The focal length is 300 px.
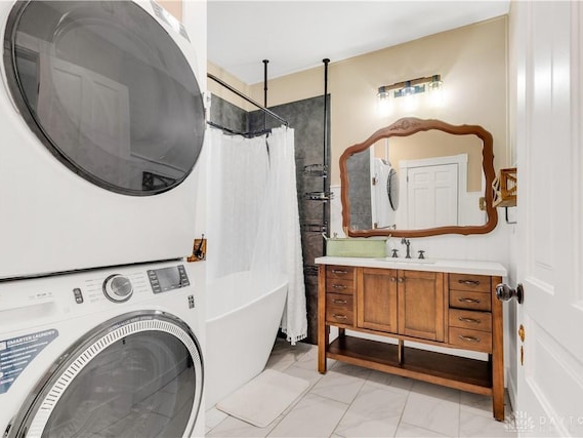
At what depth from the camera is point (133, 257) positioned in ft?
2.85

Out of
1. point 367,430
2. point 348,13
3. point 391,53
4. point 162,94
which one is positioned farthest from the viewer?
point 391,53

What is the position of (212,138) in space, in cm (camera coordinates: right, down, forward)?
(-59, -60, 227)

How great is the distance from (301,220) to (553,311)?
2396mm

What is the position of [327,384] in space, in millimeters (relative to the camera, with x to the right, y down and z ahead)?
(261, 1202, 2205)

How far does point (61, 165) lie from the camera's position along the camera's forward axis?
2.24ft

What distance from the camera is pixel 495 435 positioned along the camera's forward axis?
167 cm

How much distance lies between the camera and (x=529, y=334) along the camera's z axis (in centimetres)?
87

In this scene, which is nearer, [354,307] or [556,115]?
[556,115]

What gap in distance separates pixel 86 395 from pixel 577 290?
3.63ft

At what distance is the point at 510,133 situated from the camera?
7.04 ft

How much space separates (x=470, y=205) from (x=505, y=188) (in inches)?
31.7

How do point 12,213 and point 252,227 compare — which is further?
point 252,227

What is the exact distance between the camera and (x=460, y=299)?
1.93 m

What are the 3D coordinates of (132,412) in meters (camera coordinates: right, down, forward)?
(-0.45, 0.55, 0.86)

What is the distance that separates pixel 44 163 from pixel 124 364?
0.55 metres

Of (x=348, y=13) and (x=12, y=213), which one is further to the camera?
(x=348, y=13)

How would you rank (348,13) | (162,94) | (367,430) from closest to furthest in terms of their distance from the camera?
(162,94) → (367,430) → (348,13)

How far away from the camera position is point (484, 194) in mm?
2311

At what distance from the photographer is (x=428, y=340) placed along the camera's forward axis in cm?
201

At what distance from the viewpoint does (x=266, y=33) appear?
8.08ft

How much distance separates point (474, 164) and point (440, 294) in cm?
108

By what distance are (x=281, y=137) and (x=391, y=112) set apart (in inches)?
39.0
